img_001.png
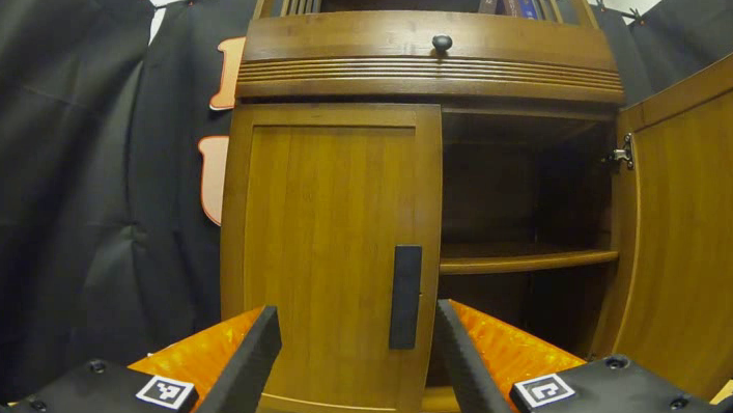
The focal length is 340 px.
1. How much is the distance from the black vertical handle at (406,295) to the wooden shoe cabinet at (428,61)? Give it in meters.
Roughly 0.322 m.
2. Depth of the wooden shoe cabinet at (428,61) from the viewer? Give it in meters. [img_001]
It's about 0.379 m away.
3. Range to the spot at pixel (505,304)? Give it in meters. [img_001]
I'd estimate 0.714 m.
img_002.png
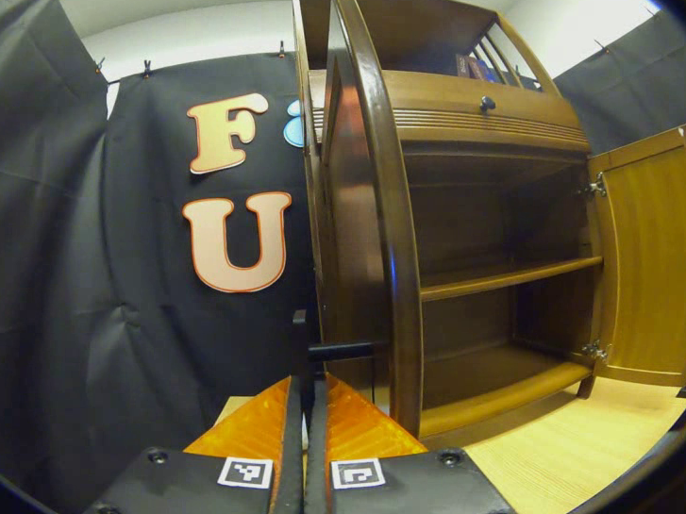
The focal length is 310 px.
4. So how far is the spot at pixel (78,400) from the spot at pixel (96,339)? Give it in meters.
Around 0.205 m.
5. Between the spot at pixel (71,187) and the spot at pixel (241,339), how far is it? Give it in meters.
0.704 m or so.
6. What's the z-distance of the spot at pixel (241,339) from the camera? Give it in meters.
It's roughly 0.830 m from the lens.
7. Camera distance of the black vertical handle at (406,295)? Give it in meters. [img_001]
Around 0.349 m.
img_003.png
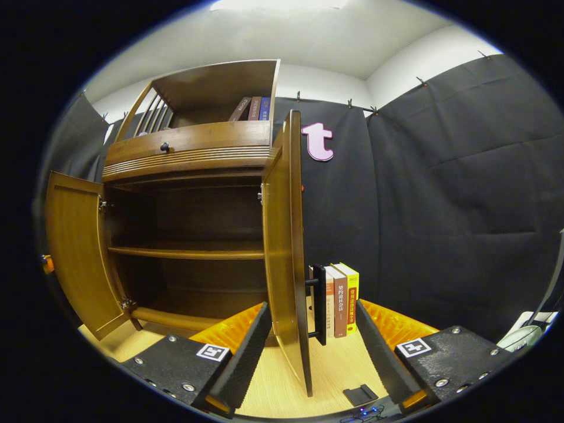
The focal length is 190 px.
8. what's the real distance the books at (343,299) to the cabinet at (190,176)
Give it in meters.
~0.602 m
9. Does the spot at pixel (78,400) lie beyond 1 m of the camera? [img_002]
Nope.
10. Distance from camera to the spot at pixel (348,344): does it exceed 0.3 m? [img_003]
Yep.
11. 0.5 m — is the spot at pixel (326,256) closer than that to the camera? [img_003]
Nope.
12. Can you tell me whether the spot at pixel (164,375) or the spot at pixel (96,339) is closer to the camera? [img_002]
The spot at pixel (96,339) is the nearer one.
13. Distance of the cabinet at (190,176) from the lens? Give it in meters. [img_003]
Maybe 0.454 m.
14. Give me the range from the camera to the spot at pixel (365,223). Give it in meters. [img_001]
About 0.389 m from the camera.
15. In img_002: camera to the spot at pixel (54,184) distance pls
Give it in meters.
0.466 m.
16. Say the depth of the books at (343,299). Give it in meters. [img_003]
Roughly 0.503 m from the viewpoint.
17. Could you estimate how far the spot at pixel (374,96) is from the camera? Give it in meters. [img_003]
Its depth is about 1.595 m.
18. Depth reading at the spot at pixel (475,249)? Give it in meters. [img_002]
That's 0.751 m.
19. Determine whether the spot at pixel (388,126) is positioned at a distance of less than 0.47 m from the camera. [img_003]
Nope.
